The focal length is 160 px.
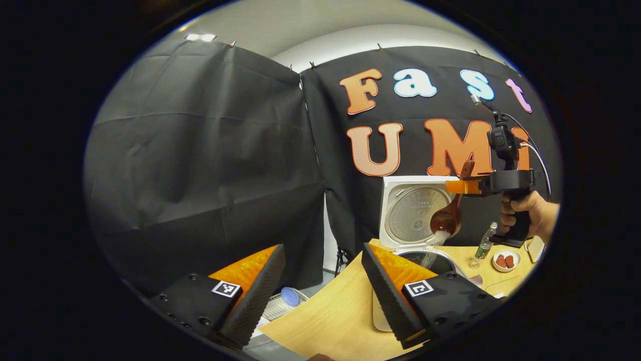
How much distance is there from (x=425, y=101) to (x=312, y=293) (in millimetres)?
1800

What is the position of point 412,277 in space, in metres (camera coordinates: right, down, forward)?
(0.061, 0.071, 0.076)

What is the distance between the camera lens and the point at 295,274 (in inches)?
37.79

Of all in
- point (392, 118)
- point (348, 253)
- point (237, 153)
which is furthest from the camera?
point (348, 253)

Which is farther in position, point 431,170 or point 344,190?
point 344,190

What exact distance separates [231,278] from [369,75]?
114.7cm

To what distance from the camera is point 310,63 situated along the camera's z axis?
101.5 centimetres

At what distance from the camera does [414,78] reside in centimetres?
59.0

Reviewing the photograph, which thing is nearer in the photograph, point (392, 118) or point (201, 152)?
point (201, 152)

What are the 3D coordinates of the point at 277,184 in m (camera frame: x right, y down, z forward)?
(-0.209, 0.011, 0.761)

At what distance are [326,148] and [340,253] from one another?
0.94 m

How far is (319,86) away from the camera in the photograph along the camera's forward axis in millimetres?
1032

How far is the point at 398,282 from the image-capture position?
0.243 feet

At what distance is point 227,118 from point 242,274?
0.69 meters

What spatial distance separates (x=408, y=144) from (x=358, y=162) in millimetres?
334

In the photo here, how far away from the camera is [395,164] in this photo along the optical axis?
0.79m

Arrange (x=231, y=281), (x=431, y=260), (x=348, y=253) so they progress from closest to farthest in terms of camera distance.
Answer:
(x=231, y=281) → (x=431, y=260) → (x=348, y=253)

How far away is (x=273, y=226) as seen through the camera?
0.70 m

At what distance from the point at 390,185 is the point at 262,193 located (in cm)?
52.5

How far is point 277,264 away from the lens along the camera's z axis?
0.389 feet

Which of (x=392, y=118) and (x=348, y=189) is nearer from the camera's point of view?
(x=392, y=118)

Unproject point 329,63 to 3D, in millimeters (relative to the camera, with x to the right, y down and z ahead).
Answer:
(69, -1062, 931)

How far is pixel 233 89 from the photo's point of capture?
559mm
